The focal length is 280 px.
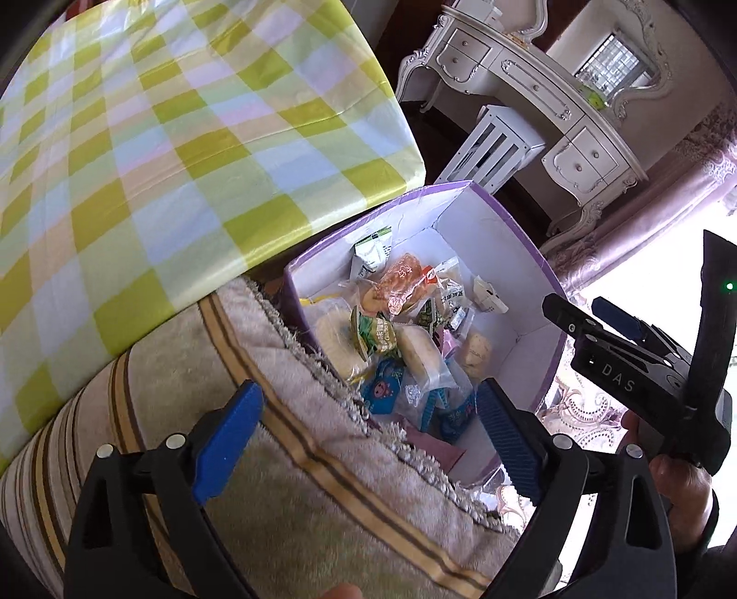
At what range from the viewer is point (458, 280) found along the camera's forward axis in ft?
1.28

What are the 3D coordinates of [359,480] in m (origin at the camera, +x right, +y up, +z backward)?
(-0.004, -0.069, -0.098)

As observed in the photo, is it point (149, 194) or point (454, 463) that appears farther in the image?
point (454, 463)

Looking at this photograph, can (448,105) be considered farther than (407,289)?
Yes

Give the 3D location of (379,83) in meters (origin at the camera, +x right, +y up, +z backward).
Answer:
(0.010, 0.241, -0.236)

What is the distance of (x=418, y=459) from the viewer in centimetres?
12.1

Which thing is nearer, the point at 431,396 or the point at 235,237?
the point at 235,237

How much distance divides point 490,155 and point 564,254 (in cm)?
54.5

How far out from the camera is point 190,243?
0.526ft

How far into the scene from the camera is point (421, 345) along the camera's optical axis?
28.3 cm

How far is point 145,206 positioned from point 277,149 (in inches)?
4.87

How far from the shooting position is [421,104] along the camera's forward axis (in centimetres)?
151.9

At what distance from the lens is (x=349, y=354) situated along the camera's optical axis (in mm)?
254

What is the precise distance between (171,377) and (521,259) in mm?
417

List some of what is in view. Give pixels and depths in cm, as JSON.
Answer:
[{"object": "fringed striped blanket", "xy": [285, 460], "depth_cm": 9.5}, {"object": "glossy checked cloth", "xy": [161, 161], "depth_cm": 17.1}]

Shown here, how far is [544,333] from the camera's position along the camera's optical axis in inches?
14.04

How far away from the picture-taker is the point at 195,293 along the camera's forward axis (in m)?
0.16

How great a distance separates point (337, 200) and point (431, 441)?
250mm
